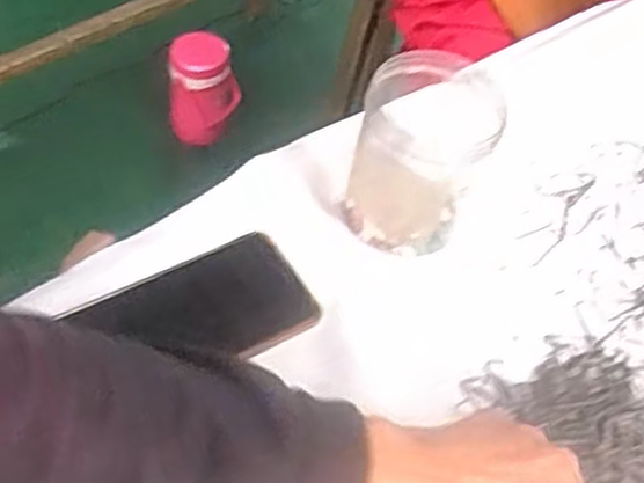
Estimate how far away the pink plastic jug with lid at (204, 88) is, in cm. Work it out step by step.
Opposite edges: (200, 30), (206, 146)
Actual span ~ 22.4 cm
Apparent span = sqrt((206 - 200)**2 + (146 - 30)**2) = 116 px
Focal length ~ 860 px
Distance from the camera = focal length * actual span / apparent span = 860 * 22.4 / 116 = 166.1 cm
